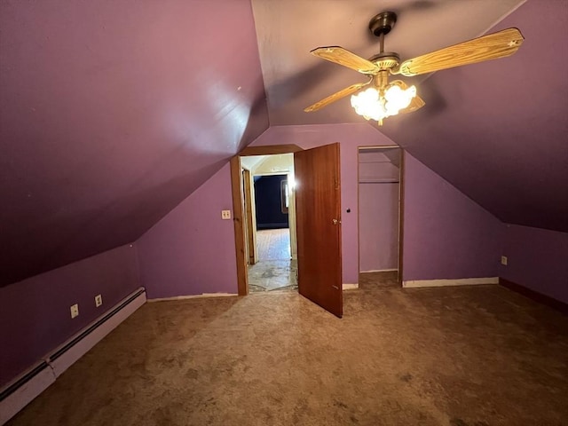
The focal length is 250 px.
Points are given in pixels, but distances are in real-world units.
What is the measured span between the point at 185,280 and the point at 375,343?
236 centimetres

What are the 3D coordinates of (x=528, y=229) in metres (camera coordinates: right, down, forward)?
(2.96, 0.20, 2.98)

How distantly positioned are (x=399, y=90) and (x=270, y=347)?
2.21 meters

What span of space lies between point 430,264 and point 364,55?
9.37 feet

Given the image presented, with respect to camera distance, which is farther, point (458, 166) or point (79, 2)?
point (458, 166)

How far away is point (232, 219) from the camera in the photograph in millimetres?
3170

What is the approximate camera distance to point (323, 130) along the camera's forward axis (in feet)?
10.4

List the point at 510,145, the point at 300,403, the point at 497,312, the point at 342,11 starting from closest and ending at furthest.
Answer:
the point at 342,11, the point at 300,403, the point at 510,145, the point at 497,312

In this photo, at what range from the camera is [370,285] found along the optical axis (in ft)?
11.4

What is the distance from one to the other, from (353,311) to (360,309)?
10cm

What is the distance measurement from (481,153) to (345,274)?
202 cm

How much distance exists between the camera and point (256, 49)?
1406 mm

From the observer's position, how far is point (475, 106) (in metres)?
1.80

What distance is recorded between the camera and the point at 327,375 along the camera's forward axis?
1854mm

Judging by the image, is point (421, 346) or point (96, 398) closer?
point (96, 398)

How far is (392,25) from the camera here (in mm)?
1312

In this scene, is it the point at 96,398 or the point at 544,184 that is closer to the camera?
the point at 96,398

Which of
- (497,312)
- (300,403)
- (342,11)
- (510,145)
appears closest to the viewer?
(342,11)

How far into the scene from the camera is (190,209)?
3.13 meters

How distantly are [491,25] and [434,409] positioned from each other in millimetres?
2288

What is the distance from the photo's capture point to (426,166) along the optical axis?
3.20 m

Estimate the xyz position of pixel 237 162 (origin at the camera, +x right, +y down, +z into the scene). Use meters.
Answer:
(-0.58, -0.63, 3.09)

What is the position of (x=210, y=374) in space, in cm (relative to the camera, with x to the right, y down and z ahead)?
(-57, 126, 192)
